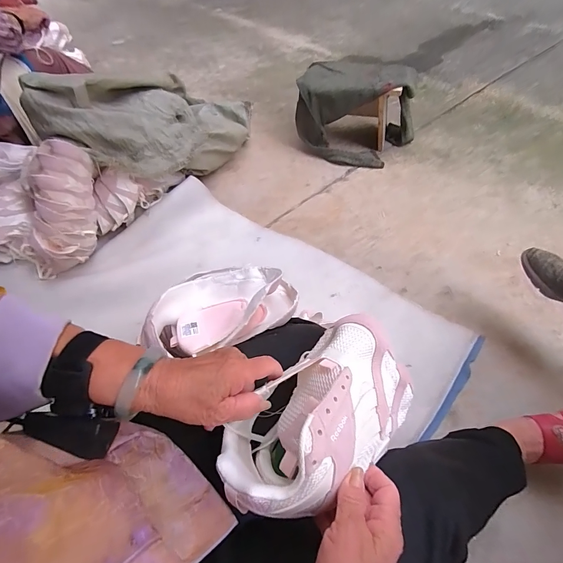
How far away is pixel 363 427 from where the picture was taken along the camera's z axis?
29.6cm

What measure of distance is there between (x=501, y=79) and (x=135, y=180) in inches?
66.50

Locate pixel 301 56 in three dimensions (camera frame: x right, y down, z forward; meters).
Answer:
(0.106, -1.208, 1.763)

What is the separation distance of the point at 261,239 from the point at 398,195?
1.640 feet

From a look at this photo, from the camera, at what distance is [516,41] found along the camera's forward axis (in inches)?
68.65

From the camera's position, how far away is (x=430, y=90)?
1510mm

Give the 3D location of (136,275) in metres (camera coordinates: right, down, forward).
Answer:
(-0.425, -0.018, 0.966)

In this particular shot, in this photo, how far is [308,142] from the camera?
1270 millimetres

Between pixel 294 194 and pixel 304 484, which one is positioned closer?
pixel 304 484

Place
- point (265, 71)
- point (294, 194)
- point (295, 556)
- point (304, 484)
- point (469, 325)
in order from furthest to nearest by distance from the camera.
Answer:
1. point (265, 71)
2. point (294, 194)
3. point (469, 325)
4. point (295, 556)
5. point (304, 484)

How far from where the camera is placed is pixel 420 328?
32.59 inches

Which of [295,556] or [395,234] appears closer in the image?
[295,556]

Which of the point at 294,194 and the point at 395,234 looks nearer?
the point at 395,234

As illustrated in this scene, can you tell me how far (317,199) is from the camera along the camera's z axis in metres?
1.127

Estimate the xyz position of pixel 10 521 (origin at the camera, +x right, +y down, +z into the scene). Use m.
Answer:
(-0.127, 0.113, 0.154)

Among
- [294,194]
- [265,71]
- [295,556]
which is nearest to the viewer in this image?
[295,556]

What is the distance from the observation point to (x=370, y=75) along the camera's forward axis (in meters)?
1.133

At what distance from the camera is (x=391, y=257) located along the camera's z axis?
0.961 meters

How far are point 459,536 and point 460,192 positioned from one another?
104.5cm

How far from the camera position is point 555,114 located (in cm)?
133.4

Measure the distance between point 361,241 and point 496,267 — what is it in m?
0.378

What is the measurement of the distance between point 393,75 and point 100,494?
130.7 cm

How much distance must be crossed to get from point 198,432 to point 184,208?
89.1cm
